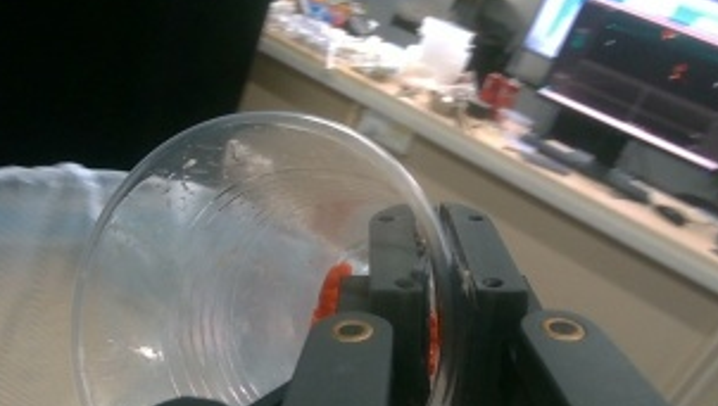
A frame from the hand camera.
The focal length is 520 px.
From the camera's viewpoint, the closer of the spot at (79,138) and the spot at (495,188) is the spot at (79,138).
The camera depth at the spot at (101,34) is 104.4 centimeters.
Relative to the camera, the spot at (36,186) sits at a depth of 25.9 centimeters.
The distance from the camera to the spot at (638,198) exceeds that to the spot at (10,96) by 46.9 centimeters.
Measured from the camera, the spot at (593,3) is 151.6 centimeters away.
